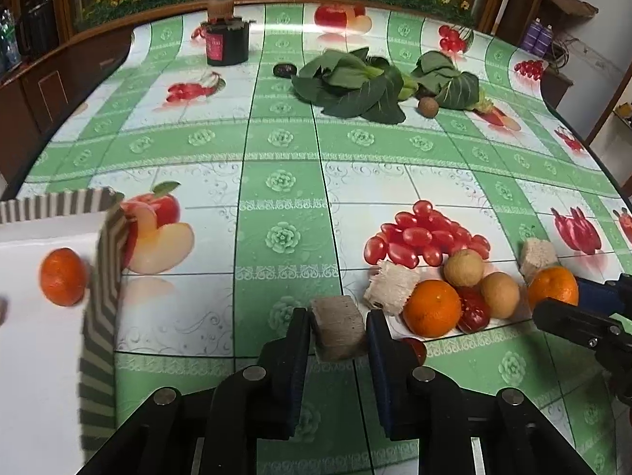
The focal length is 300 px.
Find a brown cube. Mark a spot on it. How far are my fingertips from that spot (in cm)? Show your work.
Where the fingertips would meet: at (336, 325), depth ≈ 13.1 cm
Brown cube: at (339, 326), depth ≈ 11.3 cm
Ahead = object depth − fingertip depth = 11.3 − 13.1 = -1.8 cm
Right of the fingertips ≈ 0.1 cm
Down from the fingertips ≈ -0.4 cm
Total distance = √(ahead² + right² + down²) = √((-1.8)² + 0.1² + (-0.4)²) = 1.8 cm
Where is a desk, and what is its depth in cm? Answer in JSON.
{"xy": [283, 151], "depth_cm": 21.8}
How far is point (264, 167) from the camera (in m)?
0.205
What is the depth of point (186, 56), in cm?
32.7
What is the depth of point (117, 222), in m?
0.135
